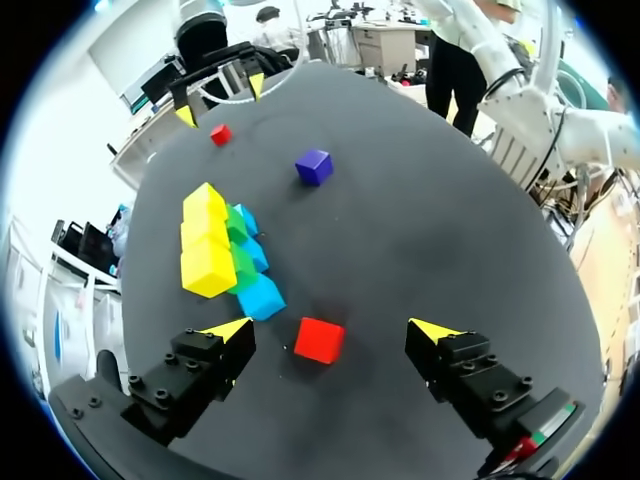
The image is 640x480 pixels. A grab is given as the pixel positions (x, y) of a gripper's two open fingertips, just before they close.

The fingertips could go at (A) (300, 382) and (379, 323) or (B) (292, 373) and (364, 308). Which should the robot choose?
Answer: B

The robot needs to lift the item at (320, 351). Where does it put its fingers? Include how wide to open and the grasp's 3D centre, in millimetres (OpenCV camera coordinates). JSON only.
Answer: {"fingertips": [[295, 331], [354, 348]], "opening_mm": 54, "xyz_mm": [-5, 82, 167]}

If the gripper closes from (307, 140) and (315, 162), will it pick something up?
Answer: No

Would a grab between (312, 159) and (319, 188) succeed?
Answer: Yes

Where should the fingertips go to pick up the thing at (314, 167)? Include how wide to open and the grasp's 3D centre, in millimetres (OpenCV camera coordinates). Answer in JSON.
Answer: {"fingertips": [[296, 174], [325, 183]], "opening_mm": 44, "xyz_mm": [-23, -80, 247]}

